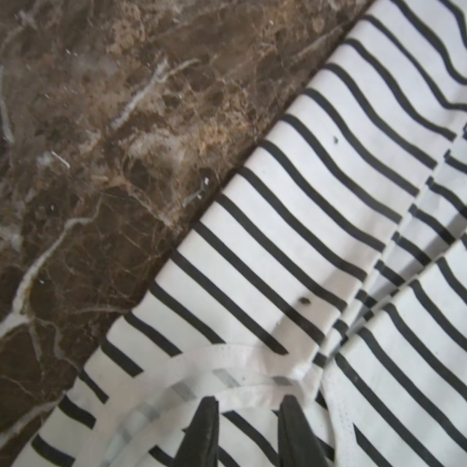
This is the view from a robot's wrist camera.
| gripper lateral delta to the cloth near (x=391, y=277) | Right by 8cm |
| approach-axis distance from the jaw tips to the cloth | 7cm |
